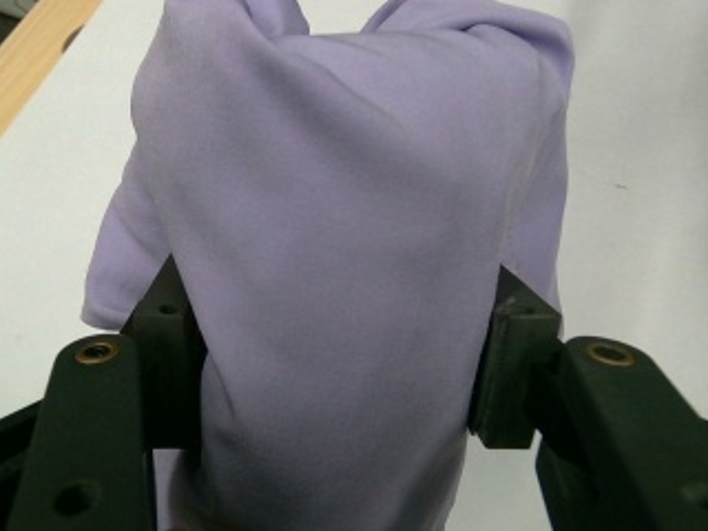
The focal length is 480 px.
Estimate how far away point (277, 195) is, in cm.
7.0
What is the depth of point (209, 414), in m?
0.08
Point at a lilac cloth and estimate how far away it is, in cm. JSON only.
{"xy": [341, 222], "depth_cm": 6.9}
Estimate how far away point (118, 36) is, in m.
0.35
